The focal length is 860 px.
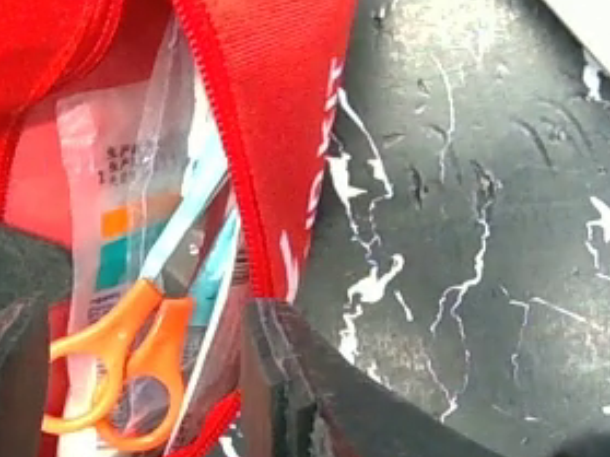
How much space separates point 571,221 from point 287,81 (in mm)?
135

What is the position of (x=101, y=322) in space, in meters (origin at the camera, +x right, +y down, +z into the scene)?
(-0.049, 0.023, 0.202)

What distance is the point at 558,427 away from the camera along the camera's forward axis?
0.979 ft

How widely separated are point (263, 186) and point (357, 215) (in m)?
0.12

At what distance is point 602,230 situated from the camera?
288mm

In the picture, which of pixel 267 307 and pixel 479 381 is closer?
pixel 267 307

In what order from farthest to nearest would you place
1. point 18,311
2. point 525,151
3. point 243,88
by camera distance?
point 525,151 → point 243,88 → point 18,311

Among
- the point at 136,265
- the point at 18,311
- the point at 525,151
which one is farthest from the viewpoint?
the point at 525,151

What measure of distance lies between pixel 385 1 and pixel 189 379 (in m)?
0.14

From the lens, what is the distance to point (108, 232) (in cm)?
19.8

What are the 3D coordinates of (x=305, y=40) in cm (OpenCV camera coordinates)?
(0.0, -4.3, 19.9)

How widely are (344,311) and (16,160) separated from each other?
0.15 metres

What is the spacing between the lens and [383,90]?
0.961 feet

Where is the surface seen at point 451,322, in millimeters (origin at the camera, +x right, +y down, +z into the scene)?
(48, 32, 300)

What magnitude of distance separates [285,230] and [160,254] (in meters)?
0.03

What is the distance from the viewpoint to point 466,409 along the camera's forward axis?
0.994ft

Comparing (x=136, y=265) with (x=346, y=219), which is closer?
(x=136, y=265)

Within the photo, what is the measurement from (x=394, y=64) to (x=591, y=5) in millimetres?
62

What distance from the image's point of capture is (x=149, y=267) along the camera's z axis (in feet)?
0.68

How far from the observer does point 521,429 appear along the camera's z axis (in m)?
0.30

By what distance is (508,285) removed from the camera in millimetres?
295

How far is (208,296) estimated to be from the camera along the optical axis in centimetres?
21.9

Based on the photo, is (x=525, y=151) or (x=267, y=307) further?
(x=525, y=151)
